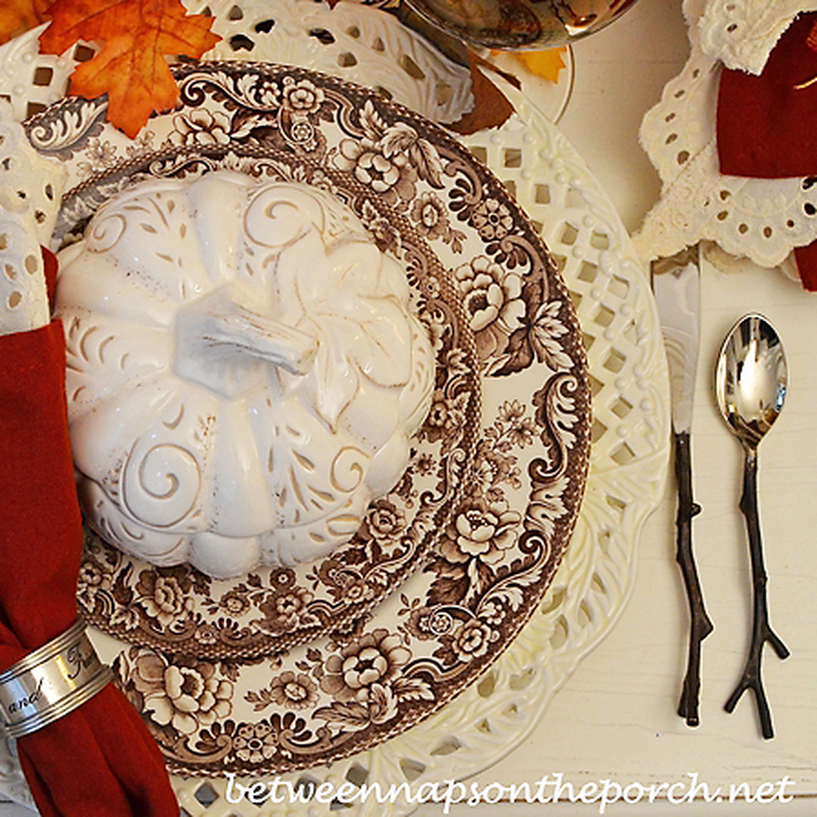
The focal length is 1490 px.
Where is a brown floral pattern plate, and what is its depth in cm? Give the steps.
Location: (495, 469)
Edge pixels: (352, 86), (363, 748)
Span in pixels = sqrt((363 - 352)**2 + (748 - 86)**2) = 662 px
Physical span ~ 25.5 cm
Depth = focal length * physical span / span in pixels = 1490 * 25.5 / 662 = 57.4 cm
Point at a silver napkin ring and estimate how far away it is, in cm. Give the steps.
Location: (48, 682)
Edge pixels: (0, 713), (95, 651)
Span in pixels = sqrt((95 - 0)**2 + (713 - 651)**2) = 113 px
Physical span ~ 3.9 cm
Depth = focal length * physical span / span in pixels = 1490 * 3.9 / 113 = 51.4 cm
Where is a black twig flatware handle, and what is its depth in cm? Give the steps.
Location: (690, 579)
Edge pixels: (682, 433), (697, 724)
Span in pixels = sqrt((697 - 682)**2 + (724 - 433)**2) = 291 px
Physical span ~ 11.8 cm
Depth = focal length * physical span / span in pixels = 1490 * 11.8 / 291 = 60.4 cm
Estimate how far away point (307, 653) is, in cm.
56.1
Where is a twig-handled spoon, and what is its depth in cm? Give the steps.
Location: (752, 422)
Edge pixels: (748, 316), (766, 735)
Span in pixels = sqrt((766 - 748)**2 + (735 - 316)**2) = 419 px
Physical span ~ 17.4 cm
Depth = focal length * physical span / span in pixels = 1490 * 17.4 / 419 = 61.9 cm
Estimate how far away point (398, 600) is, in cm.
56.7
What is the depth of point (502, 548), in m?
0.567
